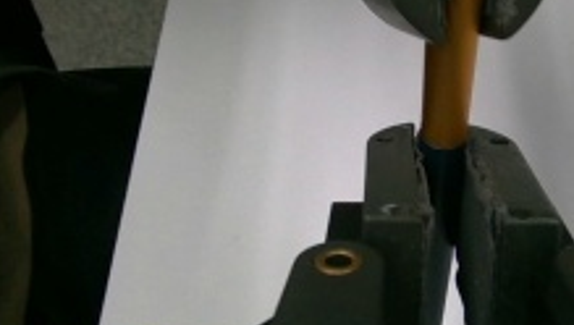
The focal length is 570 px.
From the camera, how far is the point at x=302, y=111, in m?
Estimated at 0.246 m.
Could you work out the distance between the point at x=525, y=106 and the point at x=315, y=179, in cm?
Around 9.5 cm.
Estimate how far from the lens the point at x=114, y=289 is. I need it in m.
It's about 0.222 m away.
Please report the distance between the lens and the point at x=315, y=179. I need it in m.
It's 0.231 m away.
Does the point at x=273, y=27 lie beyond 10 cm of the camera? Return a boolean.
True
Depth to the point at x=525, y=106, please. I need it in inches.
The point at x=525, y=106 sits about 9.1 in away.
